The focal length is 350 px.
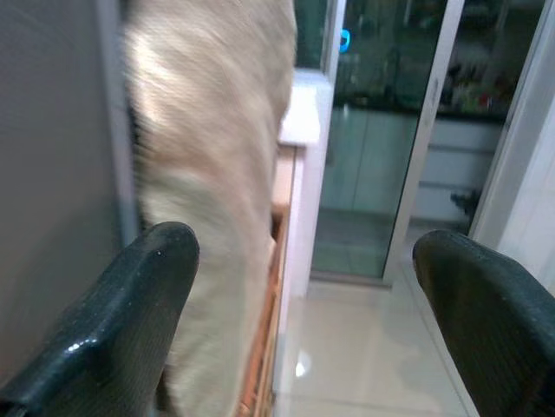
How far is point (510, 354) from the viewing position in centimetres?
6.3

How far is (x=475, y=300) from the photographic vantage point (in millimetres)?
75

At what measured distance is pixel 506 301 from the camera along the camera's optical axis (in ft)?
0.21

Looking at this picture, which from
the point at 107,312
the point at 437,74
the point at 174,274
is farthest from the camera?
the point at 437,74

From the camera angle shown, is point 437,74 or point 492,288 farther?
point 437,74

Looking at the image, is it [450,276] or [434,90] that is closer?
[450,276]

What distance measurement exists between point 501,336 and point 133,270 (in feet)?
0.23

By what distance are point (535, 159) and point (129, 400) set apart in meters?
1.38

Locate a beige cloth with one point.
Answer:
[217,190]

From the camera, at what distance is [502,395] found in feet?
0.21

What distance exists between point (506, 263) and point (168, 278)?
7.3cm

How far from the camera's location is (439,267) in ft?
0.30

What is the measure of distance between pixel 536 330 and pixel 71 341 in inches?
2.97

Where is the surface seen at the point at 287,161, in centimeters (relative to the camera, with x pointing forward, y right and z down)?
(69.6, 1.5, -9.5)

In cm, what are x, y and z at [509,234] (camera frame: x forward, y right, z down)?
(122.8, 80.0, 8.3)

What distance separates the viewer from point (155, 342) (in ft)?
0.25

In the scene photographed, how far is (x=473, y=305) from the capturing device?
75mm

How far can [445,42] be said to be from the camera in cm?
114.7
